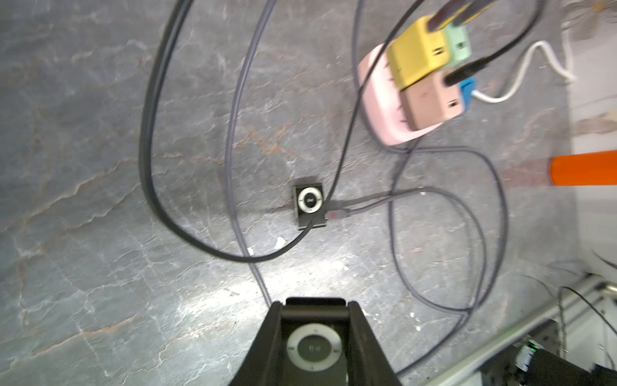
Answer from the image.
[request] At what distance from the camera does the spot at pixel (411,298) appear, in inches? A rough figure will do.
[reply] The spot at pixel (411,298) sits about 11 inches away.
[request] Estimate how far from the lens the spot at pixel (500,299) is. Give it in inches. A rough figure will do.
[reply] I'd estimate 13 inches.
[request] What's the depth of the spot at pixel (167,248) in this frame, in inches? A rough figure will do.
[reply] Somewhere near 7 inches.
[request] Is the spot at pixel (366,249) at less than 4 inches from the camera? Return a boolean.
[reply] false
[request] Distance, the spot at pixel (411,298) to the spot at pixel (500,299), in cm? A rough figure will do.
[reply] My estimate is 19 centimeters.
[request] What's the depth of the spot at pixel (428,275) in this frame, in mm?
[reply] It's about 281 millimeters away.
